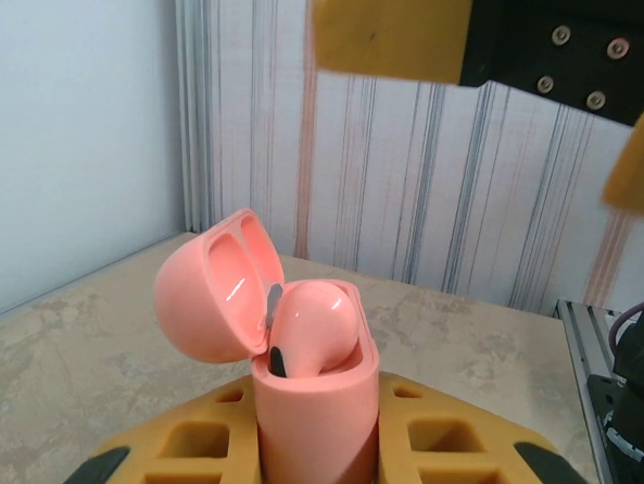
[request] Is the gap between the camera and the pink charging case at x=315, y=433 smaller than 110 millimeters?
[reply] yes
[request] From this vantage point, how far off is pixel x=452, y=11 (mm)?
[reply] 123
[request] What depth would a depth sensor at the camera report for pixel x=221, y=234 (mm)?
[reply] 81
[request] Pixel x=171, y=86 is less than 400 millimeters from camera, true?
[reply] no
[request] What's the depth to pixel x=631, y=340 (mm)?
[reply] 381
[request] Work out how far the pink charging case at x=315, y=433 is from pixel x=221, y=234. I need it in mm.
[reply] 39
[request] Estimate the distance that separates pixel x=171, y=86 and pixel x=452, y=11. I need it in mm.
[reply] 872
